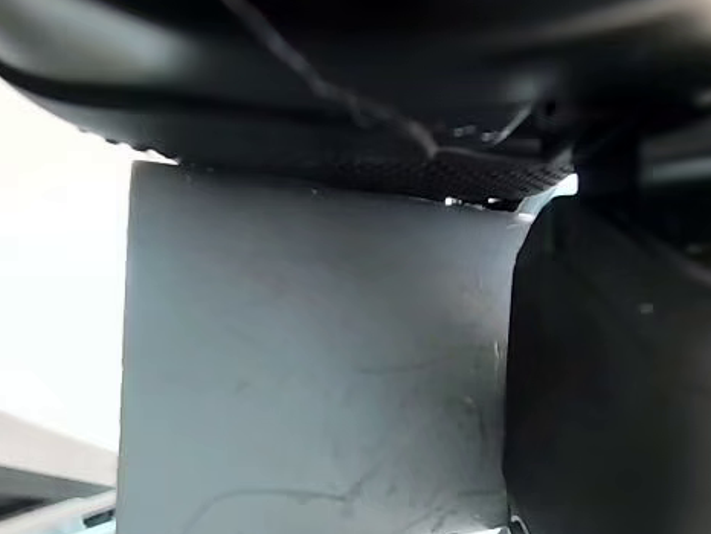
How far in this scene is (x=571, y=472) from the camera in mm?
57

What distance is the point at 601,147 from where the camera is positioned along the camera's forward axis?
56mm

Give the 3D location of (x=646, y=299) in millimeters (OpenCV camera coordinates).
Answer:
(32, 4, 47)

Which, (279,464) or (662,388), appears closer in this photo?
(662,388)

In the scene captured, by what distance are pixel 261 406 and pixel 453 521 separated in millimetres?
39

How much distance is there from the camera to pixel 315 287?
2.93 inches

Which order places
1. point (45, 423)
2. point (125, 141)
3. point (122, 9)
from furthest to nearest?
point (45, 423), point (125, 141), point (122, 9)

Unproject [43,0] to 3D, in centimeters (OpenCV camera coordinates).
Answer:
(-2.8, -2.4, 4.5)

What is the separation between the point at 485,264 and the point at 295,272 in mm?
35

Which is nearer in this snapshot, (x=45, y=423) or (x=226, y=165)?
(x=226, y=165)

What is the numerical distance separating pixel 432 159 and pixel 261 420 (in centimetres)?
4.7

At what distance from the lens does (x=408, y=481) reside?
0.07 meters

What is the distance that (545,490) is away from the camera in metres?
0.06

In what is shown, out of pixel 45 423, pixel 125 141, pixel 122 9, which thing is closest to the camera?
pixel 122 9

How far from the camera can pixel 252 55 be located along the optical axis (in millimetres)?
47

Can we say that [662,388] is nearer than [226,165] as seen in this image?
Yes

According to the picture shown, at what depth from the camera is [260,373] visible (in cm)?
7.0

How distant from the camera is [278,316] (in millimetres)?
72

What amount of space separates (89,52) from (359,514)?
0.232 feet

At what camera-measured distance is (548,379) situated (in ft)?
0.20

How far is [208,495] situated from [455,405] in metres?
0.04

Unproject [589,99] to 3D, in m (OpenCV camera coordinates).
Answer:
(0.026, -0.018, 0.050)
